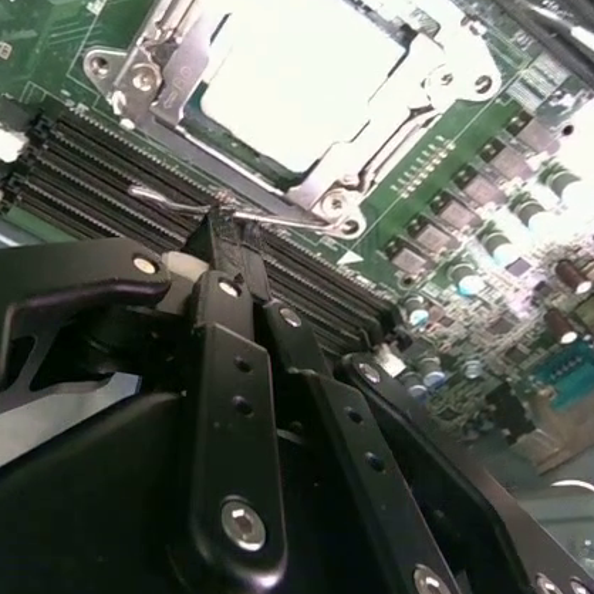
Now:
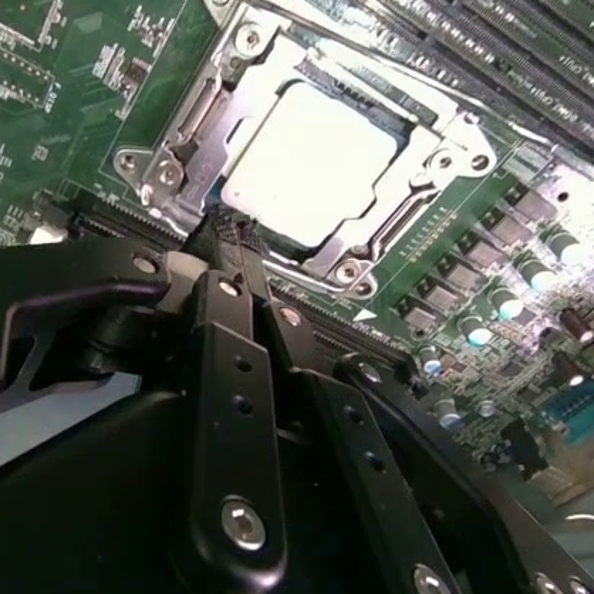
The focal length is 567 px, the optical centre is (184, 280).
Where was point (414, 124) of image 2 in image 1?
[415, 32]
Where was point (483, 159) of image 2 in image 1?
[487, 81]
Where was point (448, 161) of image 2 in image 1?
[450, 78]
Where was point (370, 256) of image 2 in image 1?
[359, 187]
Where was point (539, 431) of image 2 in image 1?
[525, 396]
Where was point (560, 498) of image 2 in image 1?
[546, 464]
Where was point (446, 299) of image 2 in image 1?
[438, 240]
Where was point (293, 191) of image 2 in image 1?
[280, 104]
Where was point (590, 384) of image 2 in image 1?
[581, 345]
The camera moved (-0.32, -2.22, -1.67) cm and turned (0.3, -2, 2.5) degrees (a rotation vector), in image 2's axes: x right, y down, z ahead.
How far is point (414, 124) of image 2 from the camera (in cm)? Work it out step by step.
Same point in image 1: (415, 32)
Lens distortion: small
With the camera's turn undone = (415, 32) rotated by (-0.3, 2, -2.5) degrees = (427, 22)
Shift in y = 22 − 124 = -102 px
Pixels from centre = 22 − 280 = -258 px
Depth = (focal length × move down − pixels from centre × move ahead) / shift = (567 × (-2.22) − (-258) × (-1.67)) / (-102) = (-1258.74 − 430.86) / (-102) = -1689.6 / (-102) = 16.6 cm
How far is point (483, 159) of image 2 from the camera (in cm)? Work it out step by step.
Same point in image 1: (487, 81)
Lens distortion: small
With the camera's turn undone = (487, 81) rotated by (-0.3, 2, -2.5) degrees = (503, 67)
Shift in y = 67 − 159 = -92 px
Pixels from centre = 67 − 280 = -213 px
Depth = (focal length × move down − pixels from centre × move ahead) / shift = (567 × (-2.22) − (-213) × (-1.67)) / (-92) = (-1258.74 − 355.71) / (-92) = -1614.45 / (-92) = 17.5 cm
